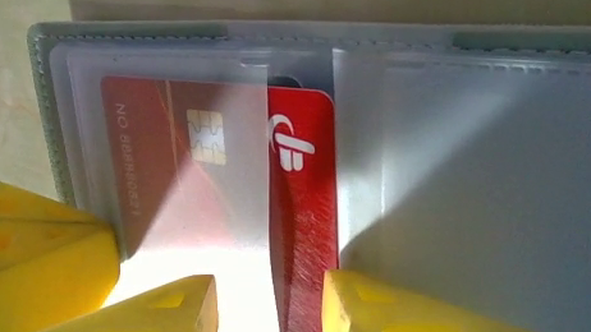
Please report the left/right offset of the card holder @ (502, 157) from the gripper. In centimetres, please. Tell me briefly.
For the card holder @ (502, 157): 3.3 cm to the right.
Compute the depth of the card holder @ (502, 157) in camera coordinates. In centimetres, please. Tell me briefly.
7.2 cm, roughly.
